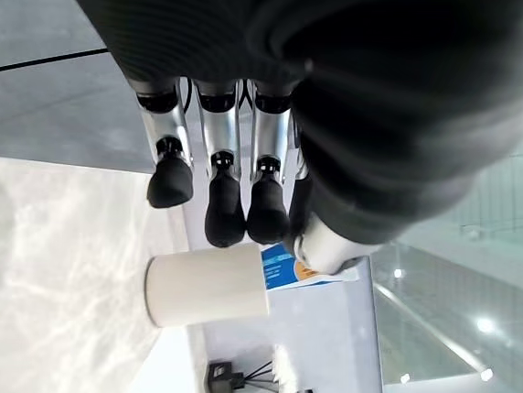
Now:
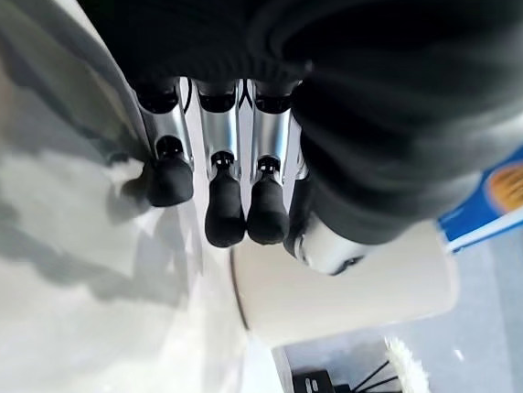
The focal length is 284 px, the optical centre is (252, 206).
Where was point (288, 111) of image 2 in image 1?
on the gripper
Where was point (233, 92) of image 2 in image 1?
on the gripper
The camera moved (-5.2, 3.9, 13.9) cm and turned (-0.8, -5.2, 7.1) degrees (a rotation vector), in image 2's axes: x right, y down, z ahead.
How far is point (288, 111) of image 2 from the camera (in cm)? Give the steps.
Match in image 1: it moves with the camera, so can't triangulate
Depth ≈ 12.0 cm
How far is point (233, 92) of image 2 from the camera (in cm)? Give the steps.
Match in image 1: it moves with the camera, so can't triangulate
Depth ≈ 12.0 cm
